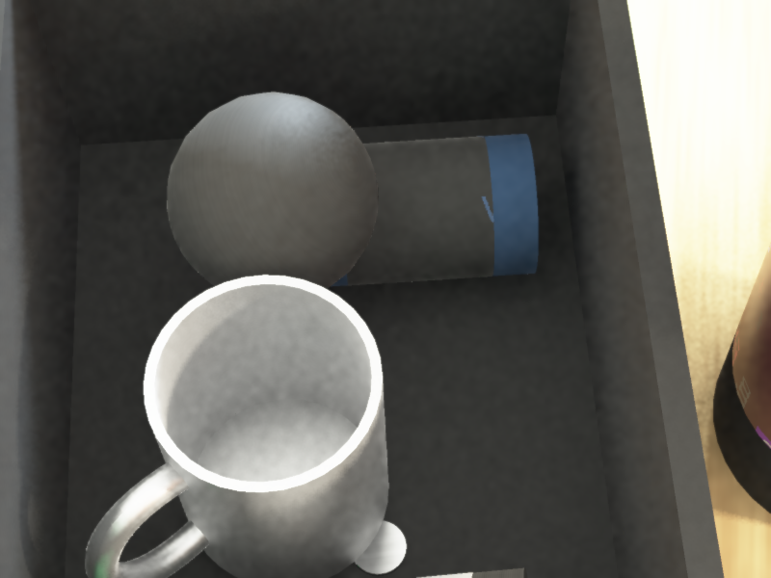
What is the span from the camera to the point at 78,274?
0.573 m

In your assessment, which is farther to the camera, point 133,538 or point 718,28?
point 718,28

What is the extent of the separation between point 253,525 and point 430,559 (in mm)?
81

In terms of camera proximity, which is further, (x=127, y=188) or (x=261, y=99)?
(x=127, y=188)

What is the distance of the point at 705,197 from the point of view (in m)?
0.585

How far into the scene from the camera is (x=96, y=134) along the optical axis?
0.593 metres

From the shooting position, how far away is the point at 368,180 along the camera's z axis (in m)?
0.483

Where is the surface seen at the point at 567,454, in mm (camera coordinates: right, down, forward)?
(62, 56, 535)

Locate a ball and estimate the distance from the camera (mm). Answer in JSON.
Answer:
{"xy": [272, 192], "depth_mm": 463}

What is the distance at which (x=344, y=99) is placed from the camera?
0.583 metres

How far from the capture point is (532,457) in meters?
0.535

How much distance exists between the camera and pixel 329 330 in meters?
0.482

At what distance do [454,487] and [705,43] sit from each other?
0.698 ft

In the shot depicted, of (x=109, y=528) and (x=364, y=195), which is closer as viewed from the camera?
(x=109, y=528)

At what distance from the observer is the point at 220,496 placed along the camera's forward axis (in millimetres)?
445

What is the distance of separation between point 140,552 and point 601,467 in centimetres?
15.8

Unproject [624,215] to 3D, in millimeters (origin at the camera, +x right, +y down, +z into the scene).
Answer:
(69, -21, 454)

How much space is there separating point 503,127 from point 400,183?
0.084m
